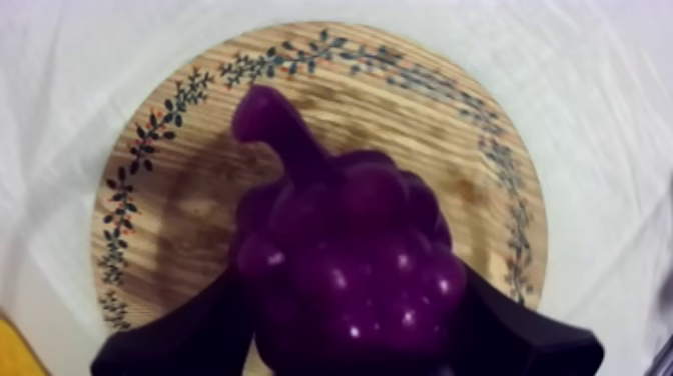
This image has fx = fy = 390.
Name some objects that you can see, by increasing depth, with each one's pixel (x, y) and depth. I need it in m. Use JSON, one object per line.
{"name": "round wooden plate", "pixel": [173, 181], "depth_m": 0.235}
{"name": "white cloth", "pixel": [586, 85], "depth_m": 0.268}

